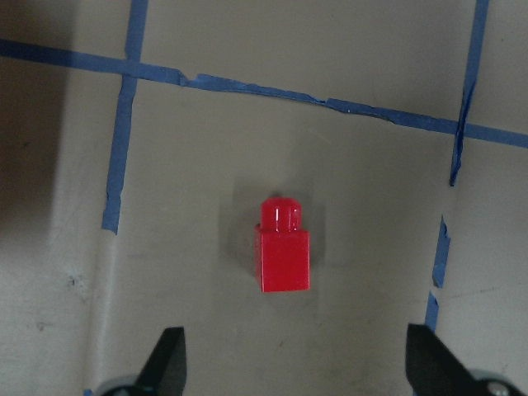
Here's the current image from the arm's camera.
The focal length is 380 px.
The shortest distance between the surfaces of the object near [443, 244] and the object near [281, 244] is 10.8 cm.
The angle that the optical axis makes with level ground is 80 deg.
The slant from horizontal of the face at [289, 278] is 4 deg.
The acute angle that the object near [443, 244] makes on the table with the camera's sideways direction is 83 deg.
